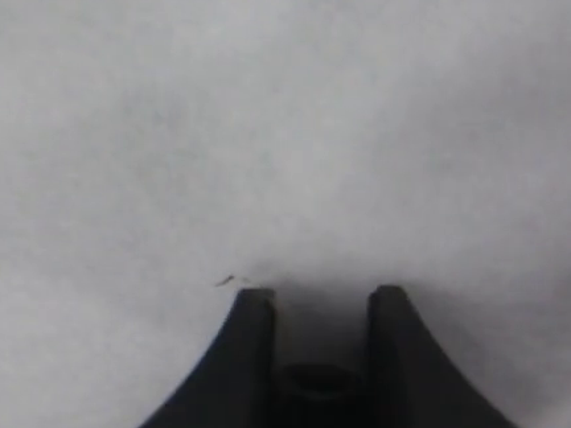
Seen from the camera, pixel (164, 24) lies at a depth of 0.13 m.
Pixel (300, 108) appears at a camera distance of 0.12 m.
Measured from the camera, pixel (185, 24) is 0.13 m away.
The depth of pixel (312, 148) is 0.12 m.
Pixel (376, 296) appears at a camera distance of 0.11 m.
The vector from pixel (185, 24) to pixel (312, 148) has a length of 0.04 m.
